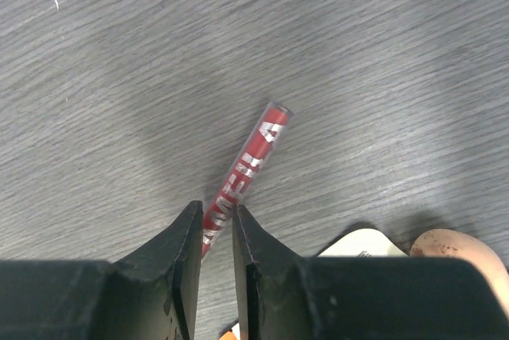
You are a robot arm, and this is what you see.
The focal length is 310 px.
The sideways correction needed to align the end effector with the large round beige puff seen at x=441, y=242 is 10.1 cm right.
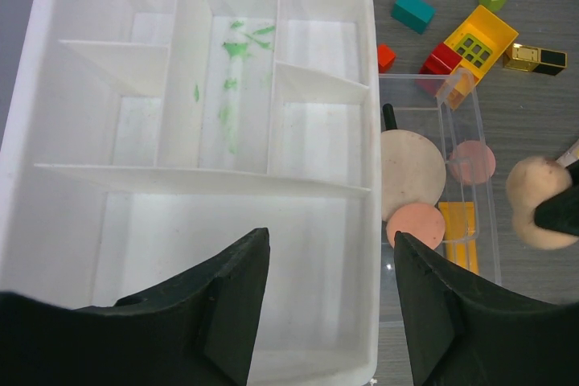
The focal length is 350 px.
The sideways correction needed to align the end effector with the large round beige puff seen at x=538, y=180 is 11.0 cm right.
